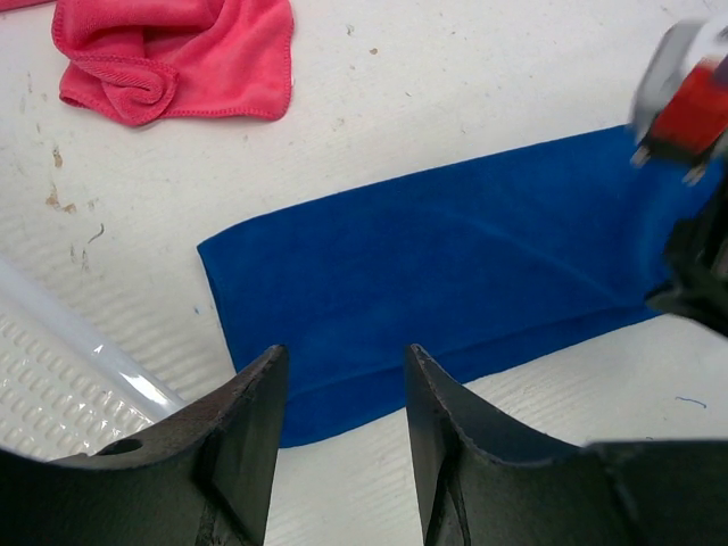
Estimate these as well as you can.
Of the point at x=582, y=159 and the point at x=640, y=94, the camera is farther from the point at x=582, y=159.
Of the two, the point at x=694, y=124 and the point at x=181, y=133, the one nearest the camera is the point at x=694, y=124.
Measured from the camera, the farther of the point at x=445, y=163 and the point at x=132, y=469 is the point at x=445, y=163.
